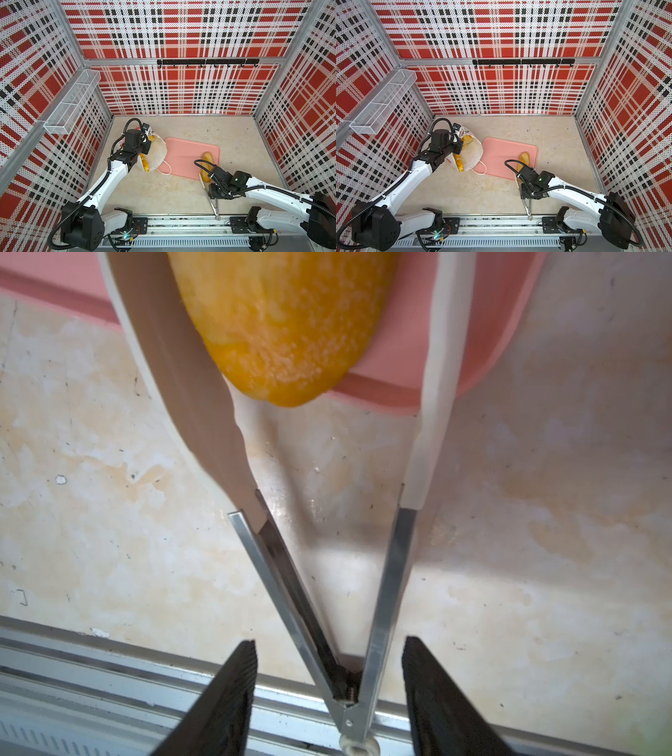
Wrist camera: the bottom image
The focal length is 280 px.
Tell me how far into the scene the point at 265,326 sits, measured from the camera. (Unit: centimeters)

6.5

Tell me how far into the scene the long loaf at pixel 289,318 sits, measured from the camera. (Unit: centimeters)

6.5

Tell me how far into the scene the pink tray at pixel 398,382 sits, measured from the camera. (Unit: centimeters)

10.9

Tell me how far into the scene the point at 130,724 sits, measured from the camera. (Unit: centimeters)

21.0

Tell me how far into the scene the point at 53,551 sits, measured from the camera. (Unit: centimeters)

17.1

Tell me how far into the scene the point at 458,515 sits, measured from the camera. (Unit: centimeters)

12.5

